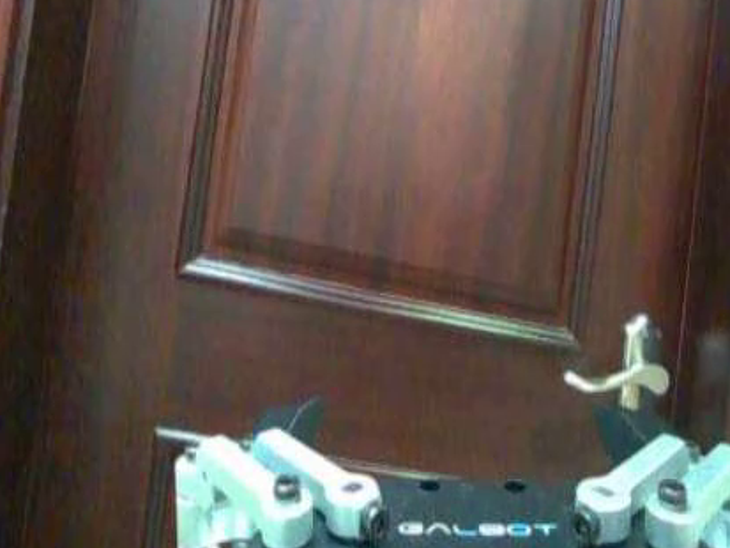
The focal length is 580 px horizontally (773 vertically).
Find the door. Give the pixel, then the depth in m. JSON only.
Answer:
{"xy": [405, 78], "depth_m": 0.617}

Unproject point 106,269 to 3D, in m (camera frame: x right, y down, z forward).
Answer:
(-0.257, -0.005, 0.612)

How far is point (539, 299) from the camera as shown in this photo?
623 mm

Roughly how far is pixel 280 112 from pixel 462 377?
0.286m

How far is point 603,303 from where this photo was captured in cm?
62.2

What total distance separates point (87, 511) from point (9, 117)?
0.296 meters

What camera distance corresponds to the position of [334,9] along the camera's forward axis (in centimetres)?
61.4

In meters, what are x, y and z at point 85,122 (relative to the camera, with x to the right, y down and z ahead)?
(-0.278, -0.115, 0.605)

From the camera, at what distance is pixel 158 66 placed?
1.997 ft

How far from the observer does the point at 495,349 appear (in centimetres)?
62.0

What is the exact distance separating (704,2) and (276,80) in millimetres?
491

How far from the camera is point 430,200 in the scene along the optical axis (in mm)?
620

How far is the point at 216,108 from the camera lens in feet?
2.011

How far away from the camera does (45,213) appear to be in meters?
0.570

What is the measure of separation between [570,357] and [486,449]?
0.388ft
